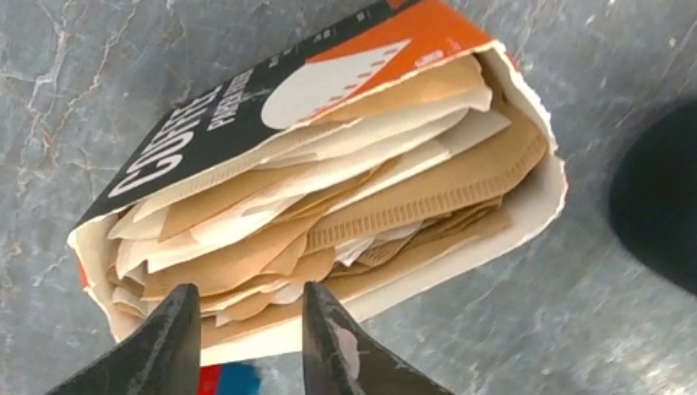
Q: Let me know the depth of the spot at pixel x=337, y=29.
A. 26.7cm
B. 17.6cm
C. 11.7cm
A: A. 26.7cm
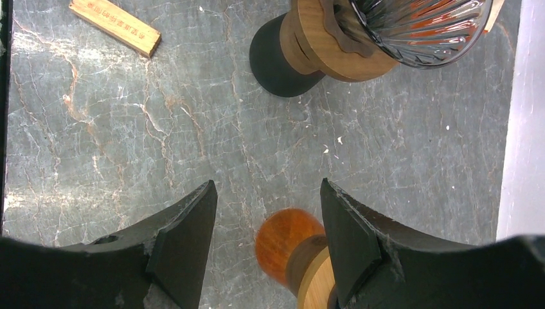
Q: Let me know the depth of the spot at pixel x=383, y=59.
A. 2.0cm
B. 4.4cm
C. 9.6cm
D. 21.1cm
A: D. 21.1cm
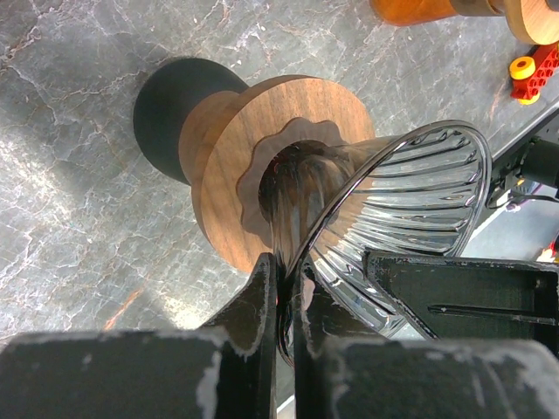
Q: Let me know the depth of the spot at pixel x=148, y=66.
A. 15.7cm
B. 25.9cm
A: B. 25.9cm
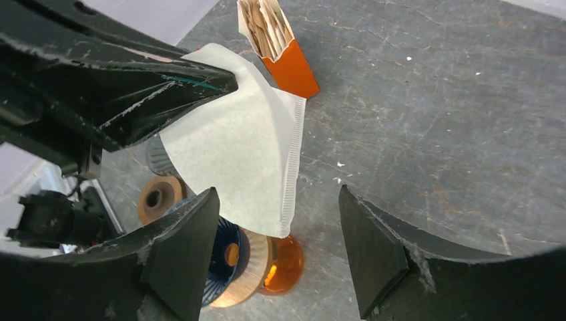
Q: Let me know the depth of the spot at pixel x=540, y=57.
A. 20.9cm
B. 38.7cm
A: B. 38.7cm
